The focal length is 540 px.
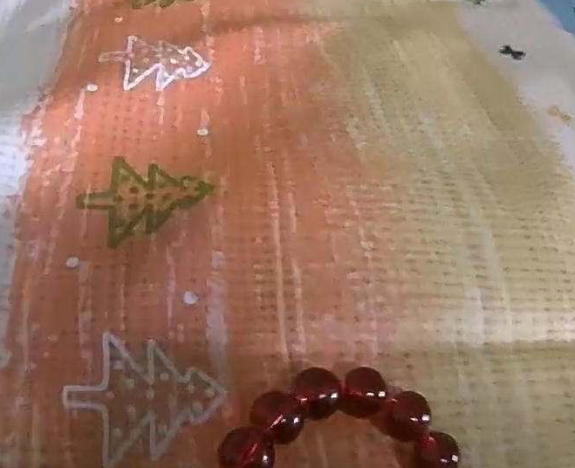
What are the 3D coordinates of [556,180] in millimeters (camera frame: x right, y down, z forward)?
(113, -28, 208)

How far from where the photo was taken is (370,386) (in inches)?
5.27

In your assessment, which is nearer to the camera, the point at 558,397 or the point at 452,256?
the point at 558,397

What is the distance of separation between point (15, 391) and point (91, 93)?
11.8 centimetres

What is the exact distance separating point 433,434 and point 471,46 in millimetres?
217

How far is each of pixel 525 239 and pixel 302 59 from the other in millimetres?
118

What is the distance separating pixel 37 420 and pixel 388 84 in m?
0.190

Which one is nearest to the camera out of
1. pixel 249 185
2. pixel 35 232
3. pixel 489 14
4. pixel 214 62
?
pixel 35 232

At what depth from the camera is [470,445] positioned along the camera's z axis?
13.3cm

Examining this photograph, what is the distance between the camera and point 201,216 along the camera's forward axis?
6.46 inches

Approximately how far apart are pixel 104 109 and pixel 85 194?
41 mm

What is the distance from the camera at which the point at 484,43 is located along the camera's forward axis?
0.900 ft

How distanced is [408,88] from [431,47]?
48mm

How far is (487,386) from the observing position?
145mm

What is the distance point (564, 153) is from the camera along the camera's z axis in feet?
0.729

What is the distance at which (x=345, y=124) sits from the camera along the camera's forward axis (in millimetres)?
203

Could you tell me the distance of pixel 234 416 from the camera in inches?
5.06

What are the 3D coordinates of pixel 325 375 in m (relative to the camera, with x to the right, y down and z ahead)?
(0.010, 0.036, 0.134)

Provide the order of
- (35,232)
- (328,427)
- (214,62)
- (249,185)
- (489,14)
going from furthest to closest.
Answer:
(489,14), (214,62), (249,185), (35,232), (328,427)

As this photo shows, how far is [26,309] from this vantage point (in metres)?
0.135

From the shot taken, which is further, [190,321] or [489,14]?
[489,14]

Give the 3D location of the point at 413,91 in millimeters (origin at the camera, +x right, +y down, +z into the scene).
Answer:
(55, -64, 227)

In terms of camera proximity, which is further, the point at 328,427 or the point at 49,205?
the point at 49,205
